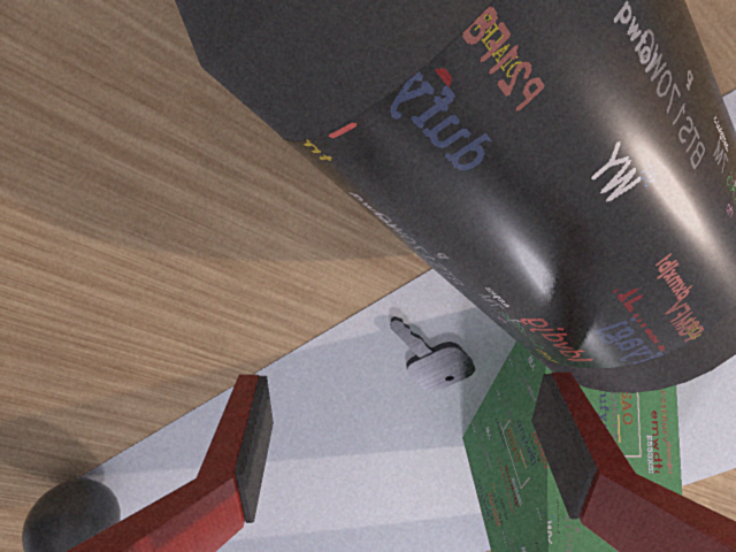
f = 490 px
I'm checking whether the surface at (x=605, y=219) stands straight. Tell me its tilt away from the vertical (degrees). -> approx. 84 degrees
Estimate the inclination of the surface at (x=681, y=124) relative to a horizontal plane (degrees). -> approx. 37 degrees
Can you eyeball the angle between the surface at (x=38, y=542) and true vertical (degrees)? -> approx. 39 degrees
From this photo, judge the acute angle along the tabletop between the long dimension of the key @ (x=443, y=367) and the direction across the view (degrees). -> approx. 56 degrees
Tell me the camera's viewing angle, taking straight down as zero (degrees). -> approx. 42 degrees
